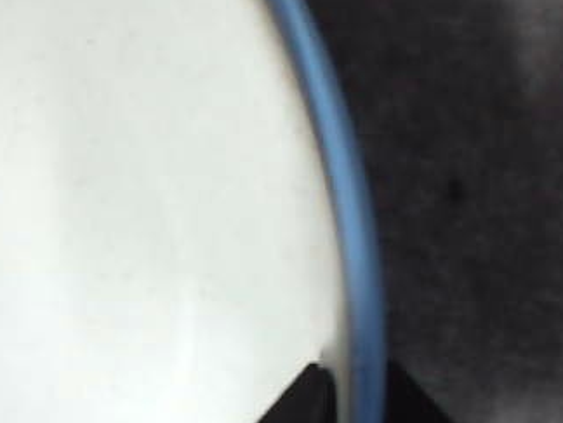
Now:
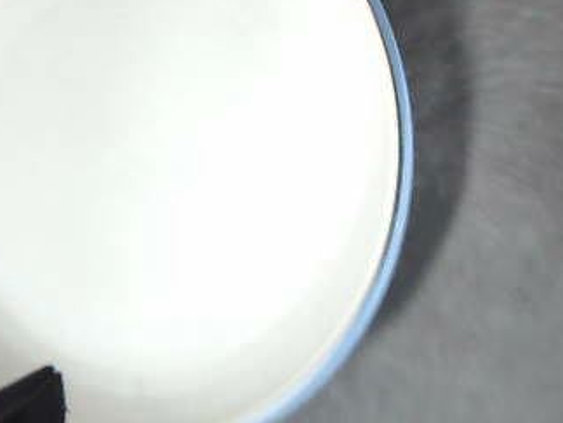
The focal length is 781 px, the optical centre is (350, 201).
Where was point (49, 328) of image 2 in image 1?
out of view
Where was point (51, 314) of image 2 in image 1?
out of view
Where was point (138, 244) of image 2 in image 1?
out of view
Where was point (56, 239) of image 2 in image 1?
out of view
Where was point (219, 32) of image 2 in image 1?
out of view
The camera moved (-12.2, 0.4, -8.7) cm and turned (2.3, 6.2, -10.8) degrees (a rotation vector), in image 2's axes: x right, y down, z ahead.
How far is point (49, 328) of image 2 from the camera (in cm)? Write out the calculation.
In image 1: out of view, so can't triangulate
Depth: about 28.3 cm
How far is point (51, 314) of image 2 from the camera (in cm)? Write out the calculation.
In image 1: out of view, so can't triangulate
Depth: about 28.3 cm
